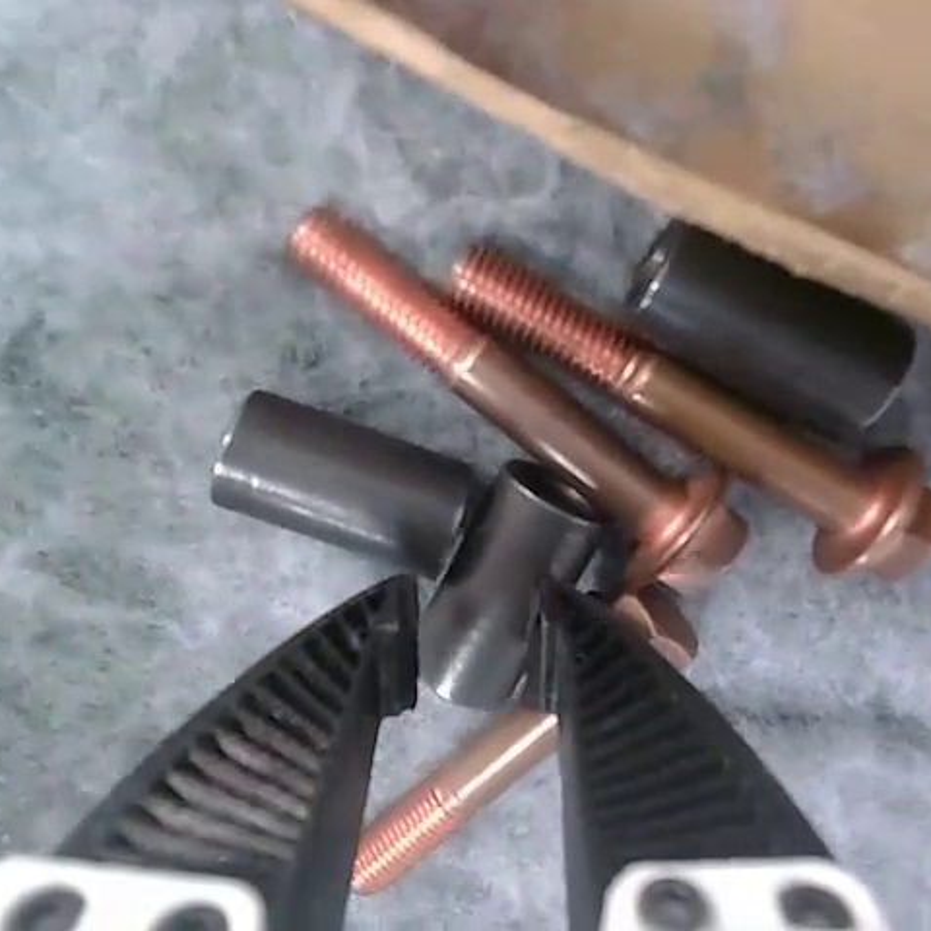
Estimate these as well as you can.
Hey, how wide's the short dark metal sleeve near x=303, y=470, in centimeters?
Approx. 1.8 cm.
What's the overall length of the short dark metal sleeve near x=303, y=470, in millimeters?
Approx. 36 mm.
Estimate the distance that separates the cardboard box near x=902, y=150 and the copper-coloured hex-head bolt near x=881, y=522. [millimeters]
Approx. 50 mm.
